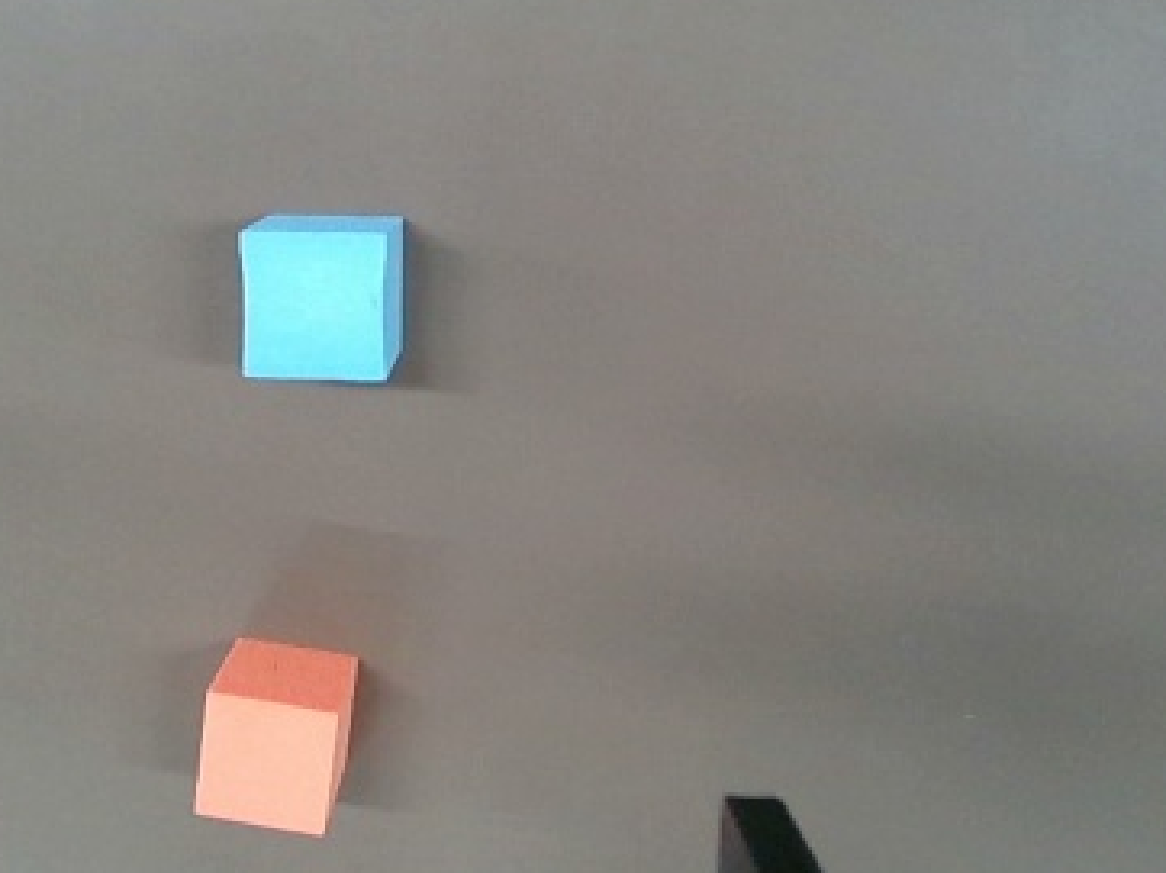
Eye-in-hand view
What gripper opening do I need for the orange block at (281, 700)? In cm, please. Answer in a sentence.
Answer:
The width of the orange block at (281, 700) is 6.5 centimeters.
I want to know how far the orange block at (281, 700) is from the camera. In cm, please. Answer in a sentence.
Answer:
The distance from the camera to the orange block at (281, 700) is 55.7 centimeters.
